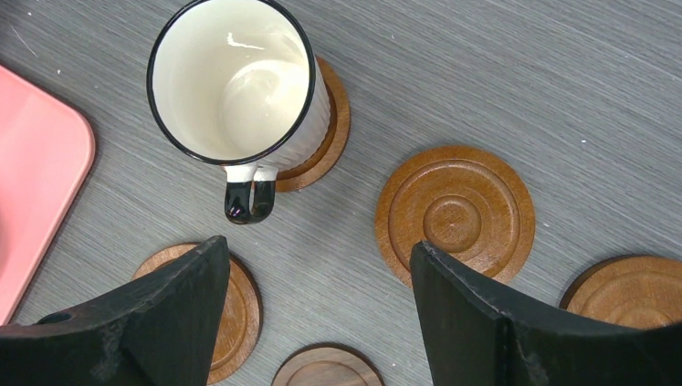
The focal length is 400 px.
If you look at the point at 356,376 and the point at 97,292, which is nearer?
the point at 356,376

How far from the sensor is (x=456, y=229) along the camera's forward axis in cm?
28.2

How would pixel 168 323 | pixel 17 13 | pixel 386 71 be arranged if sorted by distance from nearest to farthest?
pixel 168 323 → pixel 386 71 → pixel 17 13

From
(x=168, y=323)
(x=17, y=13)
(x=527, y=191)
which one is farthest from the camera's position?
(x=17, y=13)

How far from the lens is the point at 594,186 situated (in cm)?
28.2

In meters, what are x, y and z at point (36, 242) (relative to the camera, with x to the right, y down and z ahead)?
(-0.253, 0.041, 0.314)

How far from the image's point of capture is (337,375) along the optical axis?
28.9cm

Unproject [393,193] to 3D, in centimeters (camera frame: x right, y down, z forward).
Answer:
(3.7, 0.0, 28.3)

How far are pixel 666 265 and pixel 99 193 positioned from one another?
0.419 metres

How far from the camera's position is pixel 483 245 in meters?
0.278

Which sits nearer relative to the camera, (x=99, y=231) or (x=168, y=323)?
(x=168, y=323)

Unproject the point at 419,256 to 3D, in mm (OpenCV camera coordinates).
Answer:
(27, 22, 137)

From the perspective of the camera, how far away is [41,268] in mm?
316

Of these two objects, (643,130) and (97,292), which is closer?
(643,130)

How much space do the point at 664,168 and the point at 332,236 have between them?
0.772ft

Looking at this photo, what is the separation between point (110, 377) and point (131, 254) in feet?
0.905

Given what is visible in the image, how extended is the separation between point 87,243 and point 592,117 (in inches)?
15.62

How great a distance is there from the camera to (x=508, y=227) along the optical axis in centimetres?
27.6

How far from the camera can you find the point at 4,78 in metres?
0.319

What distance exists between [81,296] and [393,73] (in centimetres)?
30.6

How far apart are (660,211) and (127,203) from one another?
1.293 ft

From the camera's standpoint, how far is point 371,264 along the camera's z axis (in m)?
0.294

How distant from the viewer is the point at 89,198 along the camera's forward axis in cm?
31.3
